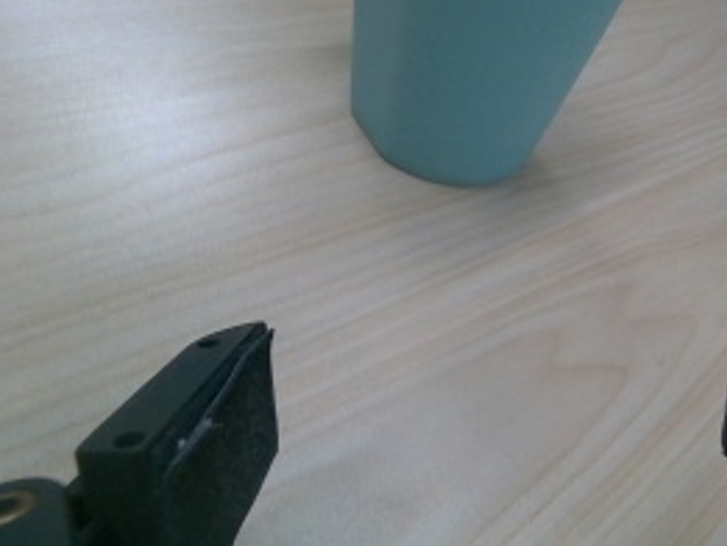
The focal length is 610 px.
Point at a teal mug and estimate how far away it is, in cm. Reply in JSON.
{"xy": [474, 51], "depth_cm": 17.1}
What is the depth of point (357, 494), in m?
0.141
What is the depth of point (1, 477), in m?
0.123
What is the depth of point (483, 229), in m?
0.206
